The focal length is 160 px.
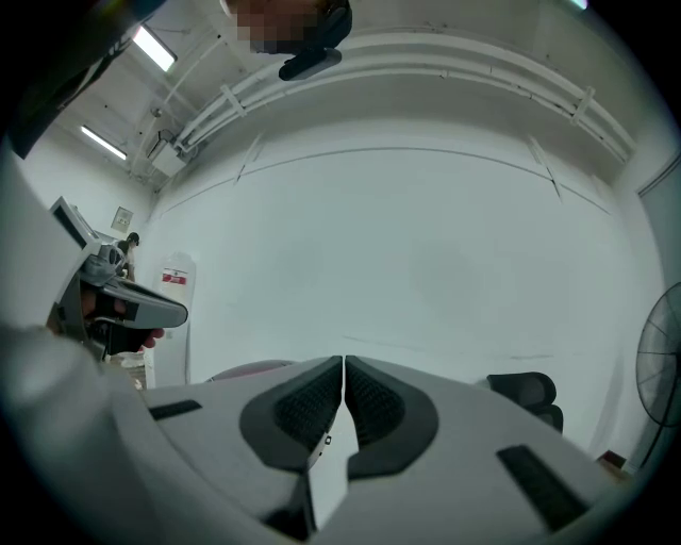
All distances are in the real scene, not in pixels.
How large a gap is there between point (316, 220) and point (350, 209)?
0.645 feet

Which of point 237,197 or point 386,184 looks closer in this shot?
point 386,184

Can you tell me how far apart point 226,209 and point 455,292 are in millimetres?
1726

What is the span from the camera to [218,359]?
0.81 metres

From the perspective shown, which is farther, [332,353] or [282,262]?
[282,262]

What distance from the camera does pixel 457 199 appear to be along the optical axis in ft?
2.20

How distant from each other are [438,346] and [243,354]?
0.99 meters

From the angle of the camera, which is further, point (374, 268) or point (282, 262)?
point (282, 262)

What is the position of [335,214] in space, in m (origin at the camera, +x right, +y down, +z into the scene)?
(-0.034, -0.320, 0.831)

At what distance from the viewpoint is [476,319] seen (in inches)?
20.87

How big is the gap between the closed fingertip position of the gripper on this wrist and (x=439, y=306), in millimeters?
635

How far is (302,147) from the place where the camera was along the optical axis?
1098 millimetres

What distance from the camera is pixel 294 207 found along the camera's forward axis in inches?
36.48

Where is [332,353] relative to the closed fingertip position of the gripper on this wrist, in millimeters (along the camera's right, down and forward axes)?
(-35, 297, 550)

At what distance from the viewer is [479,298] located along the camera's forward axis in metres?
0.55

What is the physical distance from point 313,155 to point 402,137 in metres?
0.65

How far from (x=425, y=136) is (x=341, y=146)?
59.8cm

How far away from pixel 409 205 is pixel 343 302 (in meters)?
0.57

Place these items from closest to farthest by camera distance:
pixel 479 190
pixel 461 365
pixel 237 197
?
pixel 461 365 → pixel 479 190 → pixel 237 197

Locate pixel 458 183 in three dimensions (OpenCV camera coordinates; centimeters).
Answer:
(62.8, -49.0, 68.8)

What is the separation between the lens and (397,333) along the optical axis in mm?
609

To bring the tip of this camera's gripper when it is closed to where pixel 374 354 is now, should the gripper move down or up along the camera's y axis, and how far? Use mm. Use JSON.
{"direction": "down", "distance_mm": 280}

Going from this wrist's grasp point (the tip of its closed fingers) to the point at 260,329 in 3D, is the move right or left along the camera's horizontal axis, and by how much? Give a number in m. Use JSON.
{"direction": "left", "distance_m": 0.432}

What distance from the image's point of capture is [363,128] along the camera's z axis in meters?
1.00

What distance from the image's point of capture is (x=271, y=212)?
973mm

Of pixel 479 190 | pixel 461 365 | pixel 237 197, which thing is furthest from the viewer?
pixel 237 197

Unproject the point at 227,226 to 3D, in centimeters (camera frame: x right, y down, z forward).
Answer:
(-91.8, -38.2, 109.3)
